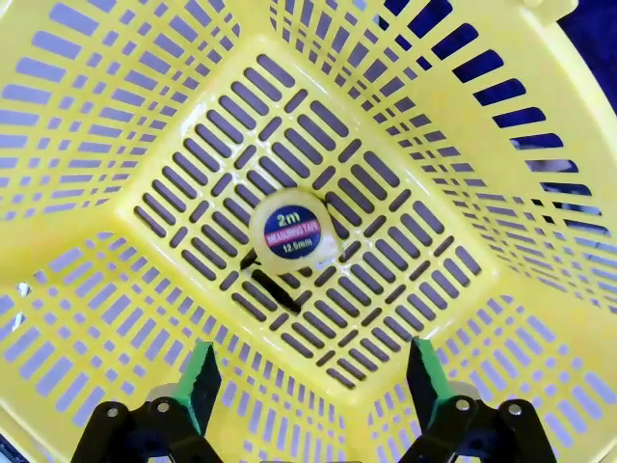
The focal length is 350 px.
is the spot at (x=468, y=44) nearer to camera compared to the spot at (x=166, y=251) yes
What is the depth value of the spot at (x=147, y=370)? No need to be exact. Tell me briefly. The spot at (x=147, y=370) sits 18 cm from the camera.
So how far away from us is the basket seen at (x=86, y=117) in this picture? No need to be exact. Use a full sentence. The basket seen at (x=86, y=117) is at a depth of 15 cm.
How far is the tape seen at (x=291, y=234) from me, looking through this camera? No need to be exact. Use a full sentence. Measured from the camera, the tape seen at (x=291, y=234) is 24 cm away.
Find the distance between the spot at (x=459, y=291) and the camera. No need to be exact. Tell me briefly. The depth at the spot at (x=459, y=291) is 28 cm.
am i right that the spot at (x=418, y=76) is further from camera than the spot at (x=256, y=332) no
distance from camera to the spot at (x=266, y=163)? No need to be exact. Use a full sentence. The photo places the spot at (x=266, y=163) at a depth of 25 cm.
